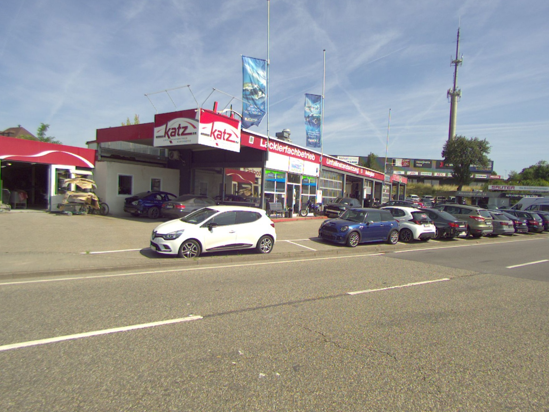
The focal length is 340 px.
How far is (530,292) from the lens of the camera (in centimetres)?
663

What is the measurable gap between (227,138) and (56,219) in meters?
8.48

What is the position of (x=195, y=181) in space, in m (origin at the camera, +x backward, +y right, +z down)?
(-23.79, -5.56, -1.61)

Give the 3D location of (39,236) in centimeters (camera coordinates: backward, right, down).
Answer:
(-1097, -783, 99)

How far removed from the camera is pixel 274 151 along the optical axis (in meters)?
20.6

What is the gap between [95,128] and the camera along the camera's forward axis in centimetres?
1884

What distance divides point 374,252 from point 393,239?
13.4 ft

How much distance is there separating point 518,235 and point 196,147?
19.8 metres

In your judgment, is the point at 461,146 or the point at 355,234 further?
the point at 461,146

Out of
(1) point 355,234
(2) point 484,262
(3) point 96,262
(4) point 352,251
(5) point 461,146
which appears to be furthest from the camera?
(5) point 461,146

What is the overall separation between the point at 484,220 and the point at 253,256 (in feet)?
48.1

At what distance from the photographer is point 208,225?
1020cm

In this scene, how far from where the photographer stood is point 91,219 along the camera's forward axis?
15.4 m

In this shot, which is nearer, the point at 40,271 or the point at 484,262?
the point at 40,271

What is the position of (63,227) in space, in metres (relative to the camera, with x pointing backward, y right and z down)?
(-12.89, -8.21, 0.80)

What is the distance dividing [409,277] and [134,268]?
641 centimetres

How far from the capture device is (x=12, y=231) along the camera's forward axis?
11.4 metres

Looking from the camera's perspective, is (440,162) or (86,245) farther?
(440,162)

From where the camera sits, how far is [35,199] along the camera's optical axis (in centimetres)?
2431

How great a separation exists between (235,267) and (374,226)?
25.5 feet

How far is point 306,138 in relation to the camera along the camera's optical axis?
83.5ft

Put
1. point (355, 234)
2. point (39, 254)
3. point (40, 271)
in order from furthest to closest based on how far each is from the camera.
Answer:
point (355, 234), point (39, 254), point (40, 271)

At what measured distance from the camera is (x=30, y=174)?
2323 centimetres
